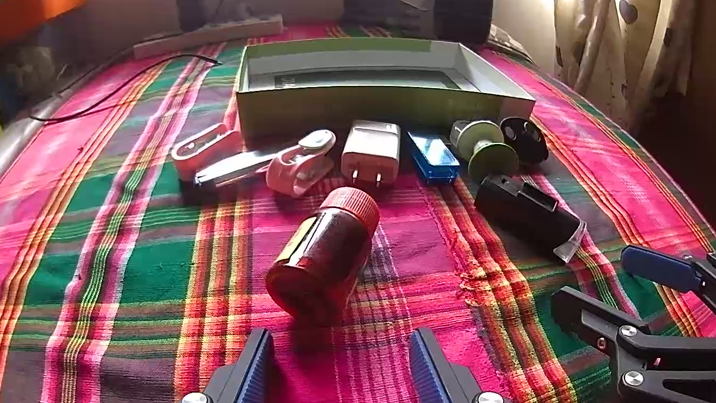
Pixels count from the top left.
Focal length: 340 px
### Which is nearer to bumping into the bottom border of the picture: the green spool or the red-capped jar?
The red-capped jar

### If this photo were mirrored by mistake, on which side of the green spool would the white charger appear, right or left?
Right

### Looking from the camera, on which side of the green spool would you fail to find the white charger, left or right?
Right

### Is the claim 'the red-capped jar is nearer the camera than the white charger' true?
Yes

